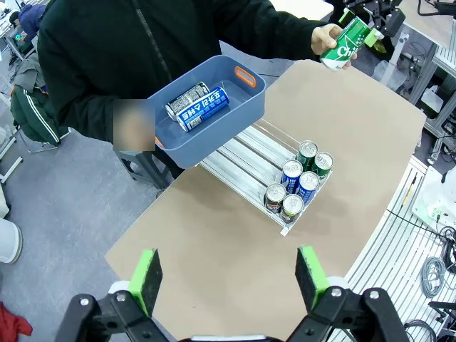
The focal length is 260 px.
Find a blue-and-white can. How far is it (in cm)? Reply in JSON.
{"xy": [202, 111], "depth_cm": 60.0}
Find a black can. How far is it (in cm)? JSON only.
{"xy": [187, 101], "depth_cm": 61.4}
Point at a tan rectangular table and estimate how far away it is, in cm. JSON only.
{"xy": [214, 236], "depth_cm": 73.6}
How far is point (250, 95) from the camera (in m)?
0.652
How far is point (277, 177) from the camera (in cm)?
78.4
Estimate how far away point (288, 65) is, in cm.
222.8
